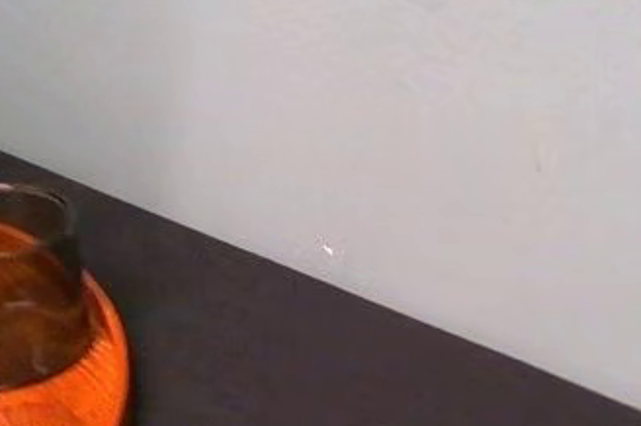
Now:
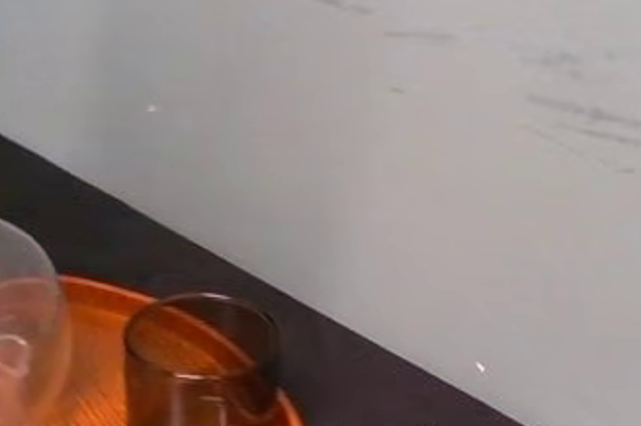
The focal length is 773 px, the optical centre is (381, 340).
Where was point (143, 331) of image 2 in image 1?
out of view
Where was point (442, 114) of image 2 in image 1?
out of view
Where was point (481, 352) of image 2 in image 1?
[325, 233]
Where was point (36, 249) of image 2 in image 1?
out of view
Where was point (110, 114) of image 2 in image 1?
out of view
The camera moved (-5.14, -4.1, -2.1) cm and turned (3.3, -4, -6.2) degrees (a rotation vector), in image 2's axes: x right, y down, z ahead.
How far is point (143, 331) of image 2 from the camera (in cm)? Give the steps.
In image 1: out of view, so can't triangulate
Depth by eye ≈ 33.5 cm
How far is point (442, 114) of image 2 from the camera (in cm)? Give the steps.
In image 1: out of view, so can't triangulate
Depth by eye ≈ 39.5 cm
